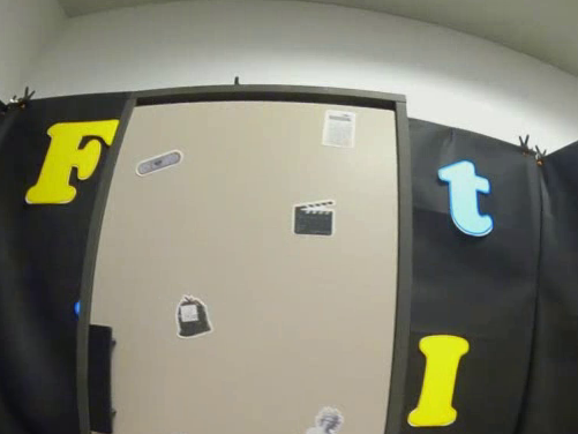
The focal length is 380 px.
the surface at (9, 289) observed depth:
30 inches
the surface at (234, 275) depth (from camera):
15 inches
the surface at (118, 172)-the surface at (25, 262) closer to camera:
The surface at (118, 172)
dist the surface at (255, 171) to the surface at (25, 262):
31 inches
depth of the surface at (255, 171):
16 inches
